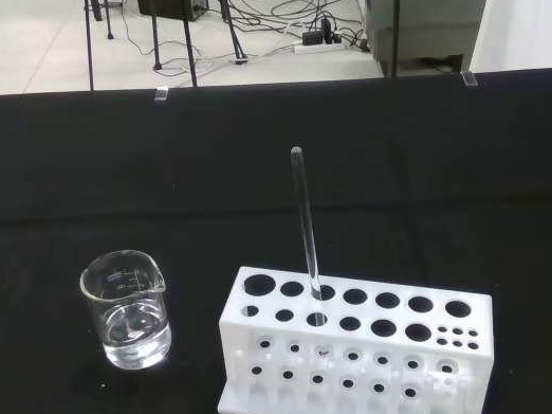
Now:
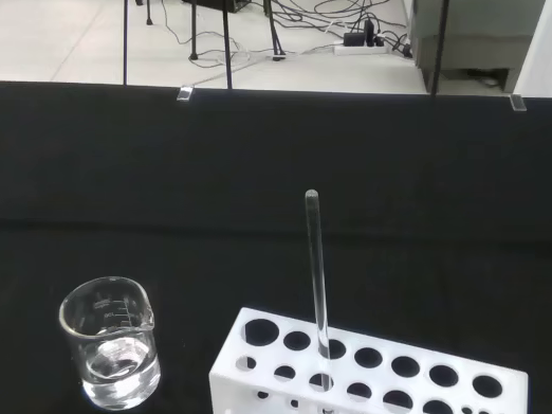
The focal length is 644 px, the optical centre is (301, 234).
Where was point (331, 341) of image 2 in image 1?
[322, 286]
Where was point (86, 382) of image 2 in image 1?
[107, 347]
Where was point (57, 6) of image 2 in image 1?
[17, 28]
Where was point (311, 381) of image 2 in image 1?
[308, 319]
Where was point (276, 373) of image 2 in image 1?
[277, 315]
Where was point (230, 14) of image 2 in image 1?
[190, 22]
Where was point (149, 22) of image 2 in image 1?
[110, 36]
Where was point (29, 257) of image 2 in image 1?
[37, 250]
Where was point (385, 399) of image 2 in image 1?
[372, 327]
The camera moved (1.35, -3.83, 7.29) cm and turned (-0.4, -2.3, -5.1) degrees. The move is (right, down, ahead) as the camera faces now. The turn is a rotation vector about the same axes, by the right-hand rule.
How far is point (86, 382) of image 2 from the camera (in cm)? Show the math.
In image 1: (107, 347)
Lens distortion: small
Without the rotation = (107, 347) rotated by (0.4, 2.3, 5.1) degrees = (126, 325)
Disparity in y = 325 − 382 = -57 px
Pixels from centre = 325 − 234 = 91 px
Depth = (focal length × move down − pixels from centre × move ahead) / disparity = (644 × (-3.83) − 91 × 7.29) / (-57) = (-2466.52 − 663.39) / (-57) = -3129.91 / (-57) = 54.9 cm
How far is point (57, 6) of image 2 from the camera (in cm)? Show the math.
In image 1: (17, 28)
Lens distortion: small
Without the rotation = (17, 28) rotated by (0.4, 2.3, 5.1) degrees = (66, 3)
Disparity in x = 66 − 57 = 9 px, too small to triangulate
Depth by eye ≈ 296.4 cm
